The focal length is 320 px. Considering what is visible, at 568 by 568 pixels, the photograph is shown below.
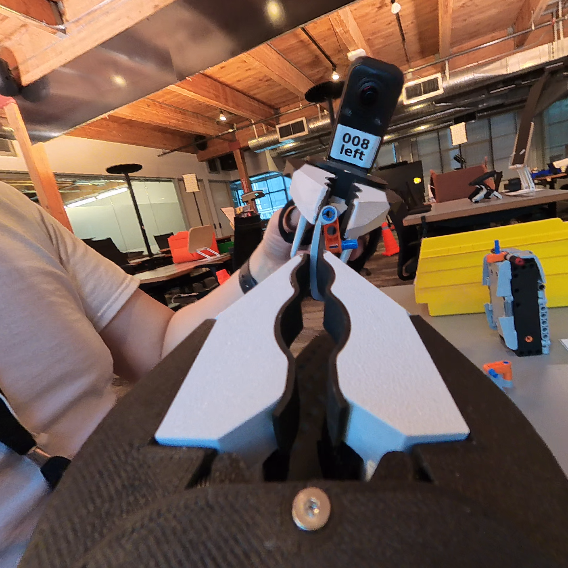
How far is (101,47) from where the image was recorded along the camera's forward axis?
350.4 centimetres

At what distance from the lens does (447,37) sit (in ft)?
15.22

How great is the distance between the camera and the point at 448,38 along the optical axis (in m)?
4.67

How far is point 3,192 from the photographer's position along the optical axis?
14.01 inches

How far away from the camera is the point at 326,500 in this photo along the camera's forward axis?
5.1 centimetres

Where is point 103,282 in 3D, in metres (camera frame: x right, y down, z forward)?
(-0.203, -0.001, 0.403)

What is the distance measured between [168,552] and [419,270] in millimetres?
495

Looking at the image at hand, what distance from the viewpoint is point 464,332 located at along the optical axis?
42.1 cm

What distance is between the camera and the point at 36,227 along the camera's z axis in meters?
0.36

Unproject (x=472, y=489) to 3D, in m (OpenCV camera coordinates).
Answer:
(0.033, 0.035, 0.053)

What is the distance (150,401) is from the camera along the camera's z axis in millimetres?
75

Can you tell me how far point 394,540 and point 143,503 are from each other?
0.04 m

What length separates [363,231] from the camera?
0.17 metres

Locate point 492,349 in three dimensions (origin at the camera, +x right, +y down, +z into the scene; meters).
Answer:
(0.254, 0.079, 0.365)
